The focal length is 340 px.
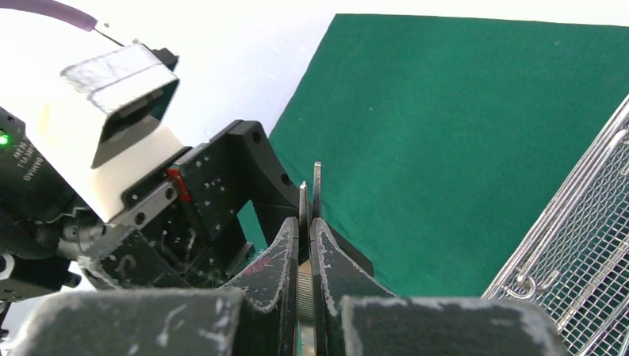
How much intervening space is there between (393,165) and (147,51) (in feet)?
1.100

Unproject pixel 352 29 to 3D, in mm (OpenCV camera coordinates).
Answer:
(71, -275, 633)

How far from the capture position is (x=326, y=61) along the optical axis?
26.63 inches

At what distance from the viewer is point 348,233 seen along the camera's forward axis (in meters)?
0.459

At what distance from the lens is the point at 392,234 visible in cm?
39.7

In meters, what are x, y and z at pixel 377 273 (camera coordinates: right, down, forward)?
(0.073, 0.110, 0.396)

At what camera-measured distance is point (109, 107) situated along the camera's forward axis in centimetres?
12.5

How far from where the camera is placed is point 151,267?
0.148 meters

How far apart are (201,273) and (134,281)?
0.050m

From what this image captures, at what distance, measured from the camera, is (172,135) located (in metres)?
0.179

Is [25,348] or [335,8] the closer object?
[25,348]

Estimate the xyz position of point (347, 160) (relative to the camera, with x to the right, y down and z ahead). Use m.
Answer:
(0.050, -0.026, 0.513)

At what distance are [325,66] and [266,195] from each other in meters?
0.519

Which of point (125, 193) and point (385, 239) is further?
point (385, 239)

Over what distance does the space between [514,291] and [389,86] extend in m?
0.344

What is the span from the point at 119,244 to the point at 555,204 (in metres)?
0.237

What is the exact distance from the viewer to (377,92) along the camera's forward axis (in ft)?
1.662

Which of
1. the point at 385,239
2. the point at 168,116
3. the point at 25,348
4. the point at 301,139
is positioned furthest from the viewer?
the point at 168,116

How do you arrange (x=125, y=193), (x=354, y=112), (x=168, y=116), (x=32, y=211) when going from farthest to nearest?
(x=168, y=116)
(x=354, y=112)
(x=32, y=211)
(x=125, y=193)

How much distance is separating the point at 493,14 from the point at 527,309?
0.437m

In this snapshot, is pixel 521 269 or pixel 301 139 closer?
pixel 521 269

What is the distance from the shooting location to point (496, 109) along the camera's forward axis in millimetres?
338

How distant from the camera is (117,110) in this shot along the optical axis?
0.129 meters
